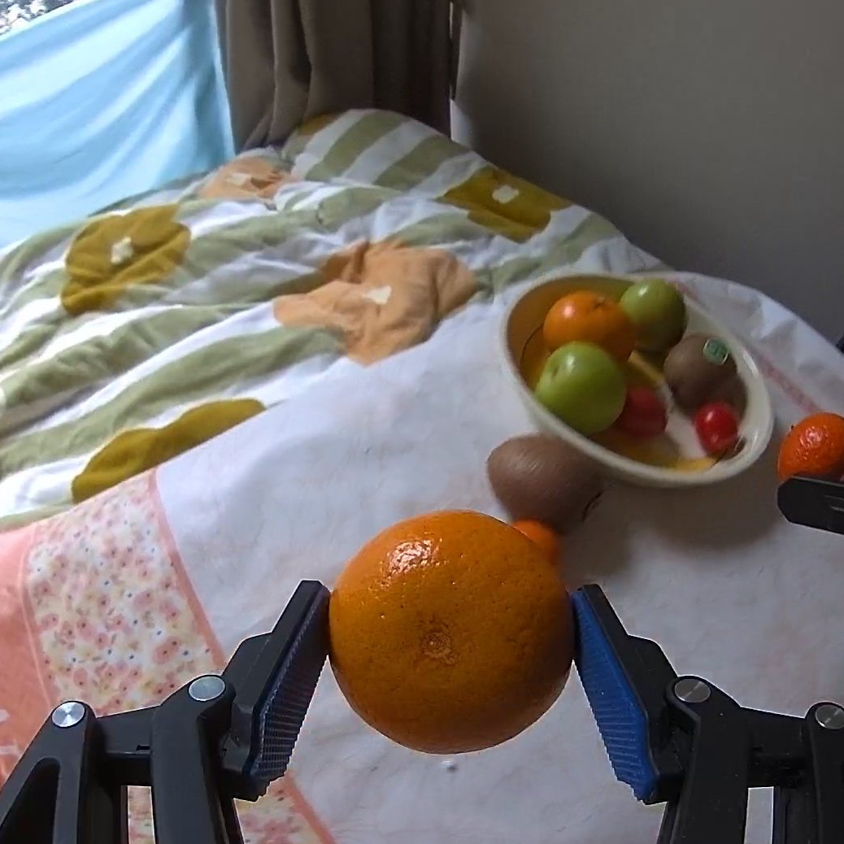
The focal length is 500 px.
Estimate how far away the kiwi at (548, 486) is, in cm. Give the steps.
Real span ~ 5.9 cm
Endpoints: (494, 450), (587, 513)
Span in pixels = sqrt((587 - 494)**2 + (513 - 450)**2) = 112 px
Distance from the camera = focal length * real span / span in pixels = 500 * 5.9 / 112 = 26.3 cm
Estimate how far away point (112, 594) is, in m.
0.22
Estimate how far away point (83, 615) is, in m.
0.21
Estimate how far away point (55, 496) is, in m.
0.46
